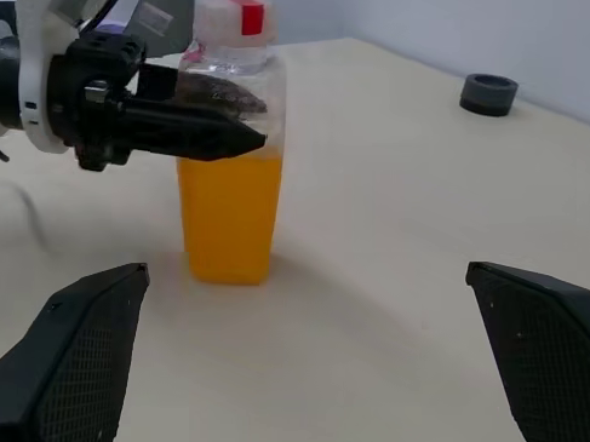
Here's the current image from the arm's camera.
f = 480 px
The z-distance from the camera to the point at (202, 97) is 0.246 metres.
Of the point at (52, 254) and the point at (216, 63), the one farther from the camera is the point at (52, 254).
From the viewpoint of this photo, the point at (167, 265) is 0.321 metres away.
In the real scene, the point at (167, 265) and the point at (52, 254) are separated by 0.082 metres, point to point.
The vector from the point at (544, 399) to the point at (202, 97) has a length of 0.210 metres.
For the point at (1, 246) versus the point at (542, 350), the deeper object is the point at (1, 246).
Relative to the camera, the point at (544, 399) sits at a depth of 0.079 metres.
